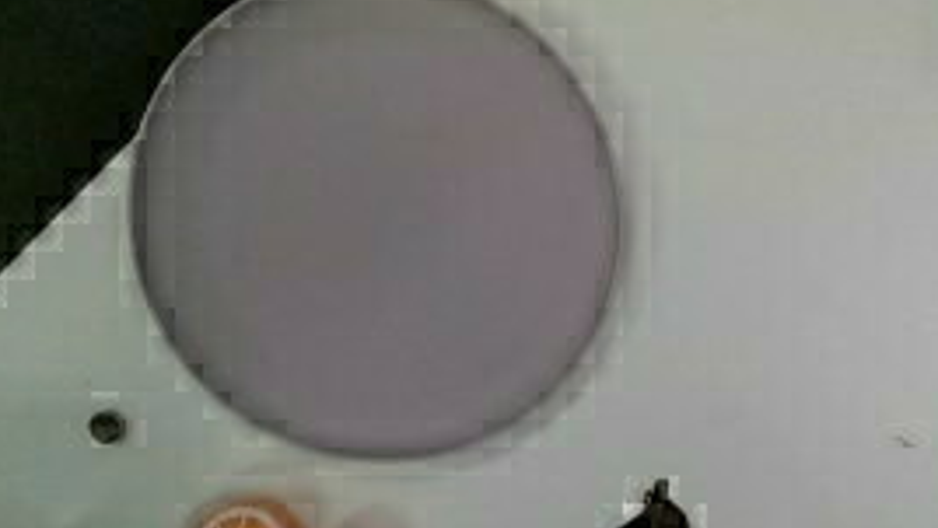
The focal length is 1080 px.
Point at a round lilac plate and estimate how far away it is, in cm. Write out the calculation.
Pixel: (376, 208)
Edge pixels: (134, 211), (617, 211)
Span in pixels = 617 - 134 = 483 px
Actual span ~ 22.2 cm
Depth = focal length * actual span / span in pixels = 1080 * 22.2 / 483 = 49.6 cm
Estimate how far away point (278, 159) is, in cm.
49.8
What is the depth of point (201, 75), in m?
0.495
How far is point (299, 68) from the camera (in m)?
0.500
